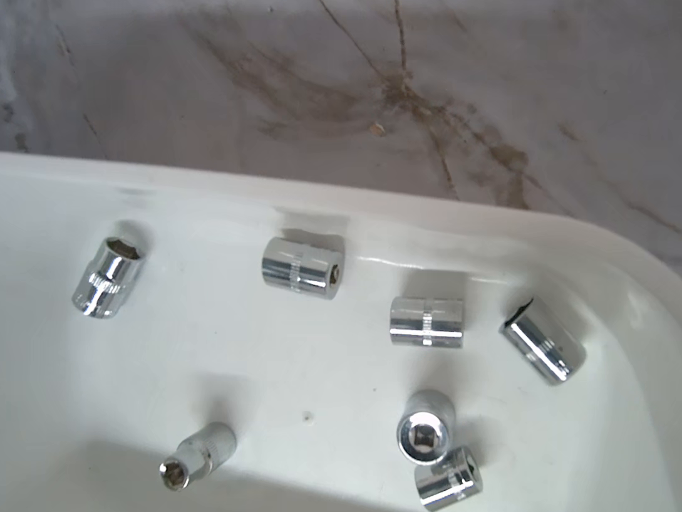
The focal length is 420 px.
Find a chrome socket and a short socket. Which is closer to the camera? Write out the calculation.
Chrome socket: pixel (534, 329), depth ≈ 13.8 cm
Short socket: pixel (108, 277), depth ≈ 16.9 cm
Comparison: 13.8 < 16.9
Closer to the camera: chrome socket
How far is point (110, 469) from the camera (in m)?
0.198
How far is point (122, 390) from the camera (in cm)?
19.2
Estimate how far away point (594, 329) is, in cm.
14.4
